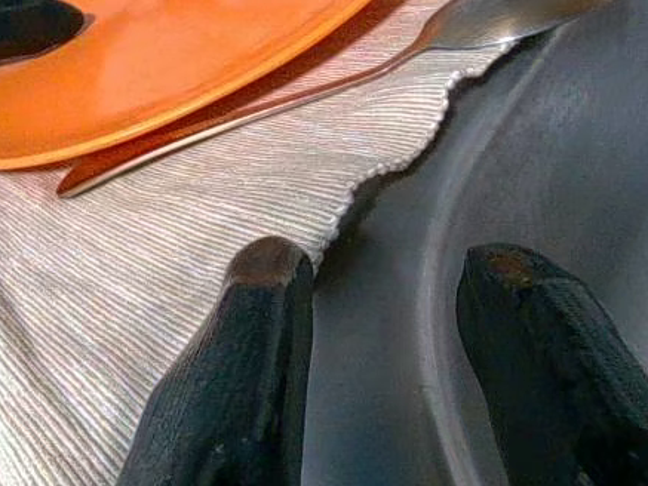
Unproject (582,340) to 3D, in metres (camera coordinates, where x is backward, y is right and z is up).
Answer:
(-0.070, 0.030, -0.011)

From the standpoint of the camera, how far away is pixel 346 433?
0.365 ft

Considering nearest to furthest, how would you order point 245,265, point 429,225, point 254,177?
point 245,265 → point 429,225 → point 254,177

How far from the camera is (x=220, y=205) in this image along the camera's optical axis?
0.527 feet

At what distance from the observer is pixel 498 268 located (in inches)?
3.50

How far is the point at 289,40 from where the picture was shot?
7.86 inches

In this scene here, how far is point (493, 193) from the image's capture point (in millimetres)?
157

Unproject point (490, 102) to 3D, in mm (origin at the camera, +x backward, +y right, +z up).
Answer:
(-159, 45, 38)

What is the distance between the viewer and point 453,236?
0.460 ft

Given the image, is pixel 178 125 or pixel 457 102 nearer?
pixel 457 102

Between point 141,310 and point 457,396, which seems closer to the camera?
point 457,396

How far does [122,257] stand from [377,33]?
0.357 feet

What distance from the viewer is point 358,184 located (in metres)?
0.142

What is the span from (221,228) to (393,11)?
104 millimetres

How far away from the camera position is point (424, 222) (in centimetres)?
13.9

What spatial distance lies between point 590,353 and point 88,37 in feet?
0.977

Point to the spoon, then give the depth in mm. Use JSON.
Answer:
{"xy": [521, 3], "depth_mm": 172}

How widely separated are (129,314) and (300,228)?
48mm
